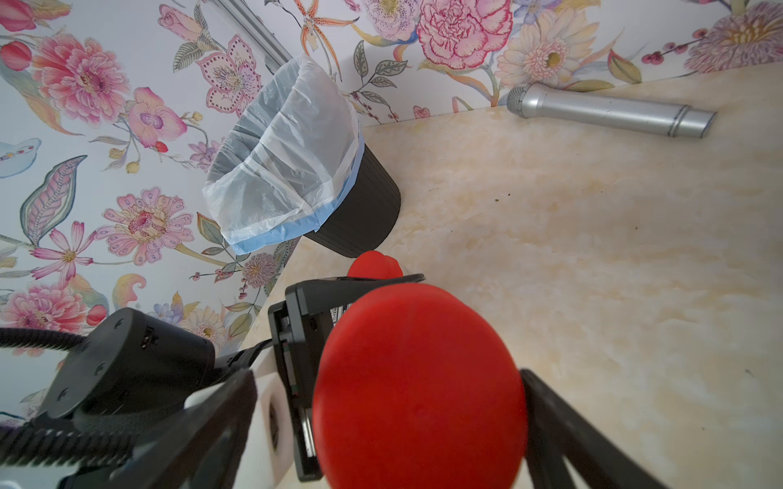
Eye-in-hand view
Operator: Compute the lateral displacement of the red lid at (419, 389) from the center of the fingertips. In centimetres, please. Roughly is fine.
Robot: 1 centimetre right.
